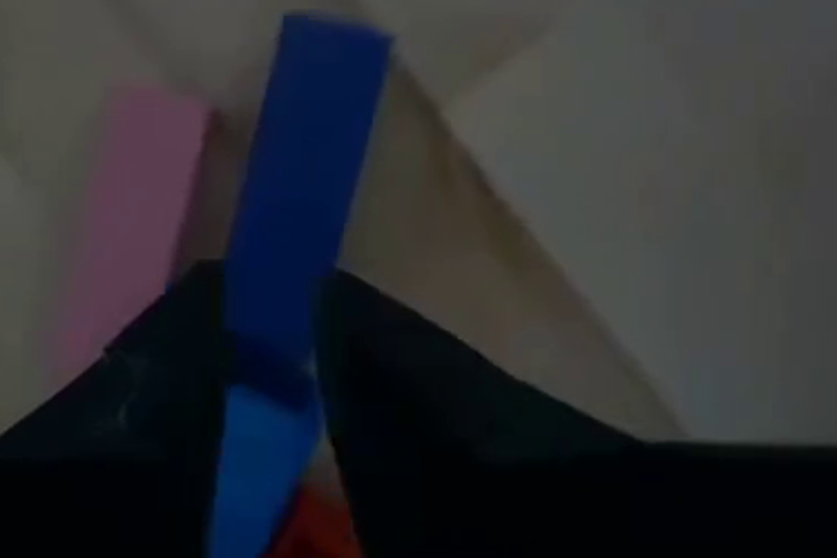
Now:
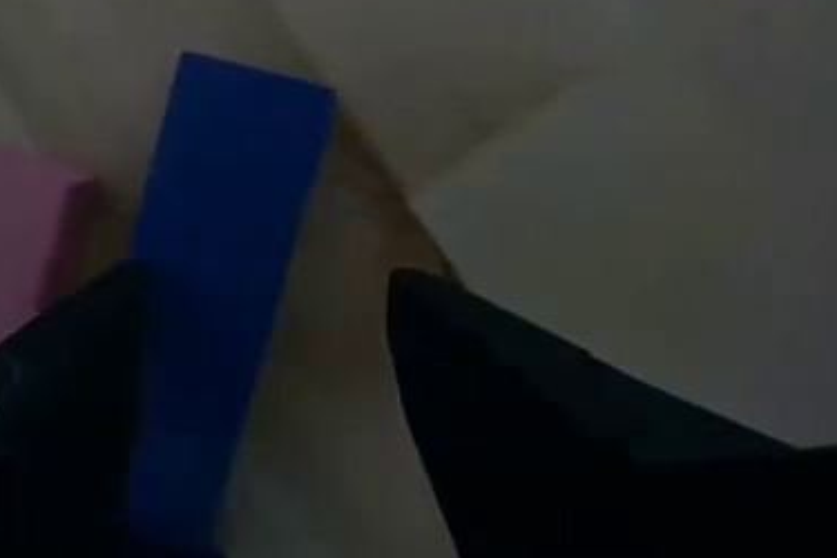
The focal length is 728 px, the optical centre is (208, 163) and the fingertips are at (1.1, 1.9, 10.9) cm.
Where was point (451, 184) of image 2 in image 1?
[470, 101]
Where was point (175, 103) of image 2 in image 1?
[280, 58]
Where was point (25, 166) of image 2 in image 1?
[168, 105]
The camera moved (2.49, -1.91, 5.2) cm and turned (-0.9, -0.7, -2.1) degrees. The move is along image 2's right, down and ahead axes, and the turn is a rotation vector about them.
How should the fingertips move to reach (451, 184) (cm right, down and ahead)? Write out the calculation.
In image 1: (470, 101)
Lens distortion: small
Corrected for the turn = (470, 101) rotated by (0.9, 0.7, 2.1) degrees = (483, 99)
Parallax in y = 99 - 184 = -85 px
Pixels from centre = 99 - 163 = -64 px
Depth = (focal length × move down - pixels from centre × move ahead) / parallax = (728 × (-1.91) - (-64) × 5.2) / (-85) = (-1390.48 - (-332.8)) / (-85) = -1057.68 / (-85) = 12.4 cm
Right of the camera = (x - centre x) × depth / focal length = (451 - 208) × 12.4 / 728 = 4.1 cm
Down from the camera = (y - centre y) × depth / focal length = (184 - 163) × 12.4 / 728 = 0.4 cm
From the fingertips = (right, down, depth) - fingertips = (4.1, 0.4, 12.4) - (1.1, 1.9, 10.9) = (3.0, -1.5, 1.5) cm
Between the fingers? no
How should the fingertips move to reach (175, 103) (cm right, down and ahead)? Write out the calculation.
In image 1: (280, 58)
Lens distortion: small
Corrected for the turn = (280, 58) rotated by (0.9, 0.7, 2.1) degrees = (293, 49)
Parallax in x = 293 - 175 = 118 px
Pixels from centre = 293 - 208 = 85 px
Depth = (focal length × move right - pixels from centre × move ahead) / parallax = (728 × 2.49 - 85 × 5.2) / 118 = (1812.72 - 442) / 118 = 1370.72 / 118 = 11.6 cm
Right of the camera = (x - centre x) × depth / focal length = (175 - 208) × 11.6 / 728 = -0.5 cm
Down from the camera = (y - centre y) × depth / focal length = (103 - 163) × 11.6 / 728 = -1.0 cm
From the fingertips = (right, down, depth) - fingertips = (-0.5, -1.0, 11.6) - (1.1, 1.9, 10.9) = (-1.6, -2.9, 0.7) cm
Between the fingers? no
